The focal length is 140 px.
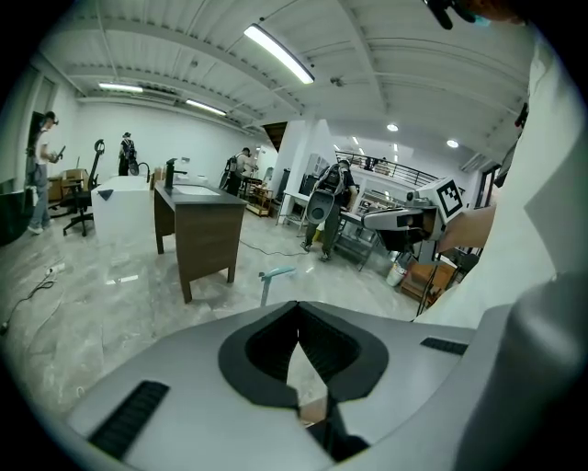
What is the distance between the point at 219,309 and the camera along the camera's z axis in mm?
877

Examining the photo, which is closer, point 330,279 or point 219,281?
point 219,281

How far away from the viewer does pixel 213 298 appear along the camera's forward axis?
944 millimetres

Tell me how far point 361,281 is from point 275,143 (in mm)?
4986

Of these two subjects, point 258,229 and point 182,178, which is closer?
point 258,229

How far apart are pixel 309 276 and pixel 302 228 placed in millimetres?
1688

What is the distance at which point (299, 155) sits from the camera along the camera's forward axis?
2861 mm

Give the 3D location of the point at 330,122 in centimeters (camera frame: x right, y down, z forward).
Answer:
(108.3, -343.9, 354.5)

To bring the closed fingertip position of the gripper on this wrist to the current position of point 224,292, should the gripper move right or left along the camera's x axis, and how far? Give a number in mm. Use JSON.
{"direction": "left", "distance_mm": 594}

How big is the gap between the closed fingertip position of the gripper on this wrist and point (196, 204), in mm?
796

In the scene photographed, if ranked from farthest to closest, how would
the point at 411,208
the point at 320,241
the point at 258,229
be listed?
the point at 320,241
the point at 258,229
the point at 411,208

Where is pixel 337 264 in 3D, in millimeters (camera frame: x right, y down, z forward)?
(684, 485, 2158)

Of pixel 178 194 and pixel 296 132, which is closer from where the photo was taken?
pixel 178 194

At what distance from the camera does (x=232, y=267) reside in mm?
1117

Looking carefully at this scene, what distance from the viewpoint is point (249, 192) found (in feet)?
12.387

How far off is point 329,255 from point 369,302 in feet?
3.354

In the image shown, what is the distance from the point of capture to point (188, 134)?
10.357 feet

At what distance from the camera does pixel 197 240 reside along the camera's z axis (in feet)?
2.417

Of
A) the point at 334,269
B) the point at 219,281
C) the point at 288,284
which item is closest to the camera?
the point at 219,281

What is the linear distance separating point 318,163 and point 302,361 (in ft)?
16.620

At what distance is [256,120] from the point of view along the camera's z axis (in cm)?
369.6

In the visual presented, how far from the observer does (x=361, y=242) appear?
2441 millimetres

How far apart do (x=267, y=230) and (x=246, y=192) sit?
168.8 cm

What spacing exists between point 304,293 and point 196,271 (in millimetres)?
986

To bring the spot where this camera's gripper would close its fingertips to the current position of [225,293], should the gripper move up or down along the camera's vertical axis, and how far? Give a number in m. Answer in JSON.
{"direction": "down", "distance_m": 0.439}

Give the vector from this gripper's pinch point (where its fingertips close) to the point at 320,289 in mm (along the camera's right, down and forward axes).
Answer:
(268, 553, 1351)

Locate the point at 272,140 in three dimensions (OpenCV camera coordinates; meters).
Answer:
(-0.809, -3.359, 4.382)
